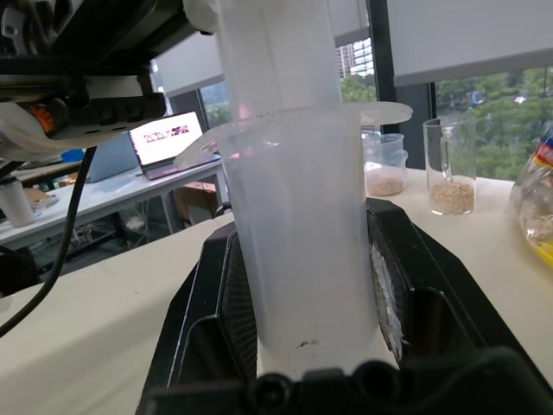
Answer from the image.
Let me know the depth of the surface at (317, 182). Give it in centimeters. 7.5 cm
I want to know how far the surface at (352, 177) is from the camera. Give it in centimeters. 7.9 cm
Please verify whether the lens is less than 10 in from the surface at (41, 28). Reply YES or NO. YES
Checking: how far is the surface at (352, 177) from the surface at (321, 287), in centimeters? 2.6 cm
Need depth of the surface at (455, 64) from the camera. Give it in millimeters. 698 mm
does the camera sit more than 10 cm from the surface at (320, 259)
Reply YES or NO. NO
